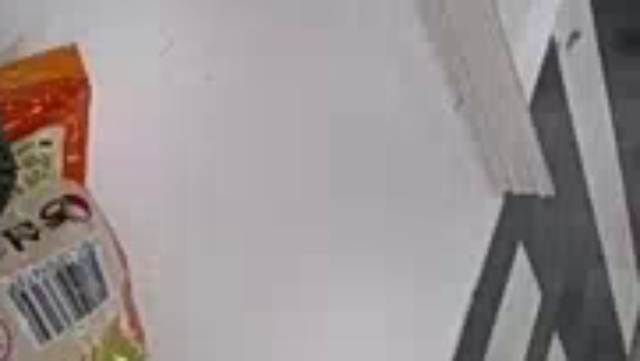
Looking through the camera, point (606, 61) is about 442.7 cm away.
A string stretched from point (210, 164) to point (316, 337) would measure 14.4 cm.
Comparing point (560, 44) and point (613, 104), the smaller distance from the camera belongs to point (560, 44).
